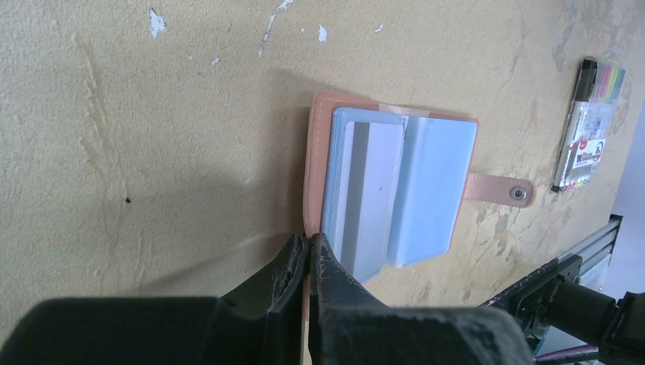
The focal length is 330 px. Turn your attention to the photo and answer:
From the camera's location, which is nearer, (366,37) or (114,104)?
(114,104)

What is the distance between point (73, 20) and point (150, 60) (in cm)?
2.3

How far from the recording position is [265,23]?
135 millimetres

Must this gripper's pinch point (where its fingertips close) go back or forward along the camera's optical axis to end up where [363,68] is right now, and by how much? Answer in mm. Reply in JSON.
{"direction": "forward", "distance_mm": 23}

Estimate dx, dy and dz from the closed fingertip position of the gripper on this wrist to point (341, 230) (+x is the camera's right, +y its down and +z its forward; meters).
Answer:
(0.015, -0.004, 0.007)

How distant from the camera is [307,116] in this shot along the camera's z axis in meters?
0.158

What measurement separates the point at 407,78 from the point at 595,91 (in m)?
0.274

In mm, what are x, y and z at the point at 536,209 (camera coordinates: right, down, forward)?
(232, 26, 359)

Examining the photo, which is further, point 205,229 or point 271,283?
point 205,229

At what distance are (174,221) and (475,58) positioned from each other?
21.6 centimetres

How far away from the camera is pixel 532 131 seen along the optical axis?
30.7cm

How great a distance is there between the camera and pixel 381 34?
0.566 ft

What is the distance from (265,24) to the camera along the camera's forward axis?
136 mm

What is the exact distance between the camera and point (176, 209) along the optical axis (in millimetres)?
132

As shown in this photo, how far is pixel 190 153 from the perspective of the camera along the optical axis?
0.428 feet

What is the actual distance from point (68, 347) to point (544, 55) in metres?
0.359

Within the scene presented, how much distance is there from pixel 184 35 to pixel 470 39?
0.184 m

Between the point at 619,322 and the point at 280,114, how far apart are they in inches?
17.16

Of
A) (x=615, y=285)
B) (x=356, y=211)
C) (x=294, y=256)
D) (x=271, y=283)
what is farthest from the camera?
(x=615, y=285)

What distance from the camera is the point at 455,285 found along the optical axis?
0.291 metres

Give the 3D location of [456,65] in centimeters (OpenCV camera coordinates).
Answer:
(8.6, -8.0, 21.6)

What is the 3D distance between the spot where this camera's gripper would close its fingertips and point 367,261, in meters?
0.042

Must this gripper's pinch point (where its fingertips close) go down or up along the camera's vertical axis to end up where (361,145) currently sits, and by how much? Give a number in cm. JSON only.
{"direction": "up", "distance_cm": 4.3}

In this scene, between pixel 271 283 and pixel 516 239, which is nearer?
pixel 271 283

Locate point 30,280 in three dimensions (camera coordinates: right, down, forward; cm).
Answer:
(-10.0, 3.2, 11.0)

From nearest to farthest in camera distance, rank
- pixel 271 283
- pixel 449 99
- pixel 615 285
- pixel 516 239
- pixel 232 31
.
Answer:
1. pixel 271 283
2. pixel 232 31
3. pixel 449 99
4. pixel 516 239
5. pixel 615 285

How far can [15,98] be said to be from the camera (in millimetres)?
97
